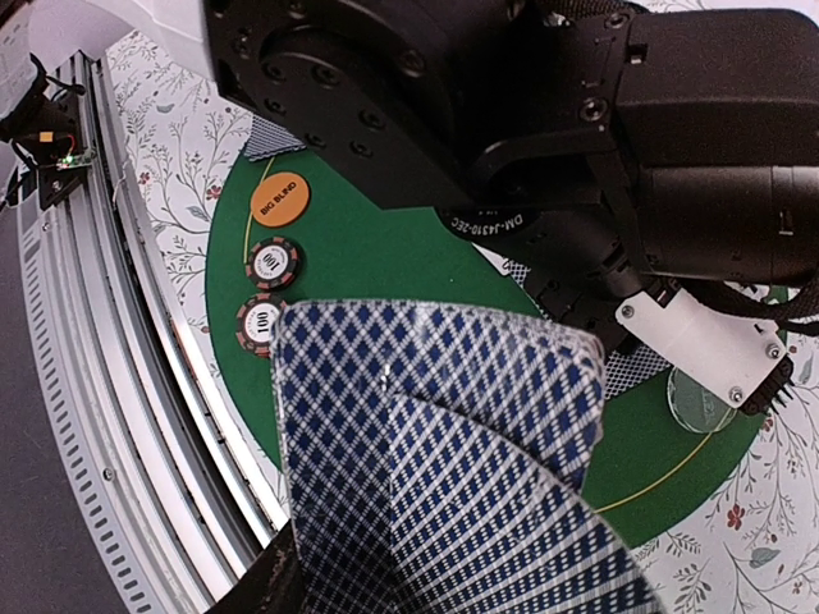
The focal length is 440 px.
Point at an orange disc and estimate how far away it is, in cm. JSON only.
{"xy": [279, 198], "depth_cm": 32.3}
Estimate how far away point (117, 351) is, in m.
0.300
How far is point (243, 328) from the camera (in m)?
0.269
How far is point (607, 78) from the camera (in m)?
0.082
